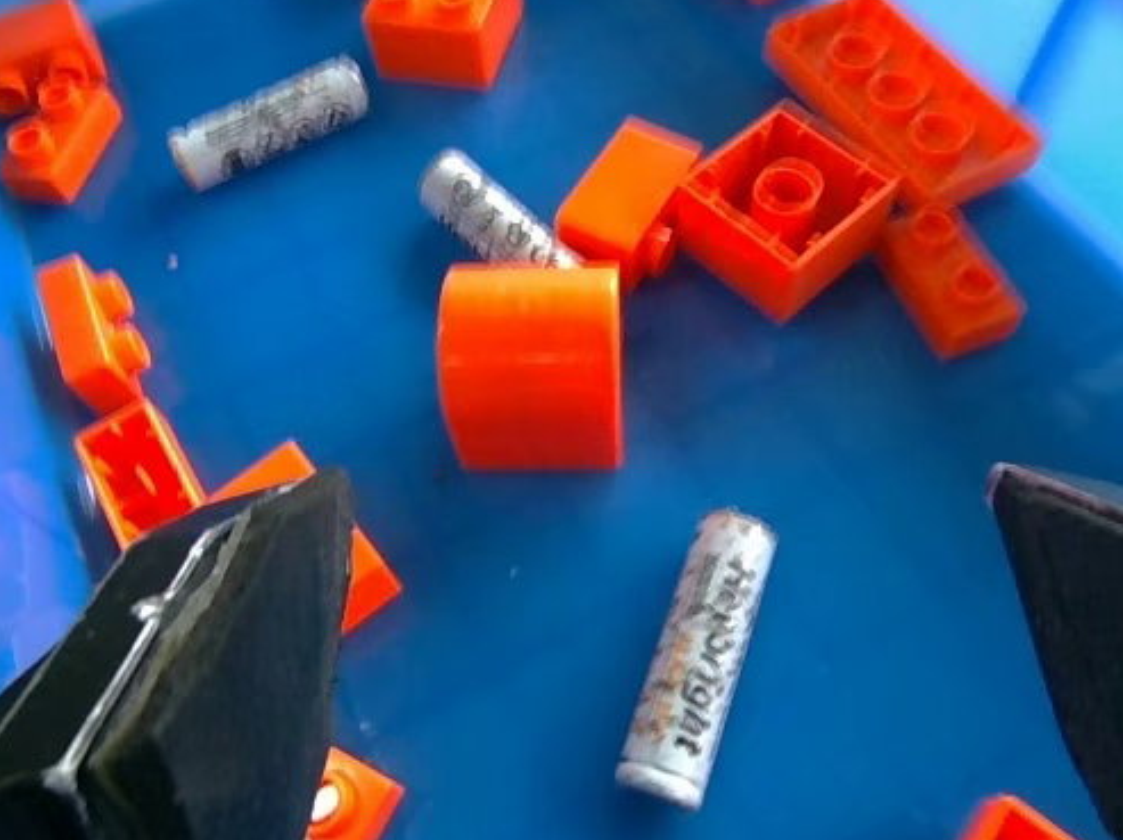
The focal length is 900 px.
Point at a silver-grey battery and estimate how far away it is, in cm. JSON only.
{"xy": [677, 725], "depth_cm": 13.8}
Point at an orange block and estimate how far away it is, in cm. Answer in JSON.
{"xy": [445, 7], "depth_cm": 20.9}
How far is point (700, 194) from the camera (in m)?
0.18
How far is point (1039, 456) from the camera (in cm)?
16.6
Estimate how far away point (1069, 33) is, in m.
0.18
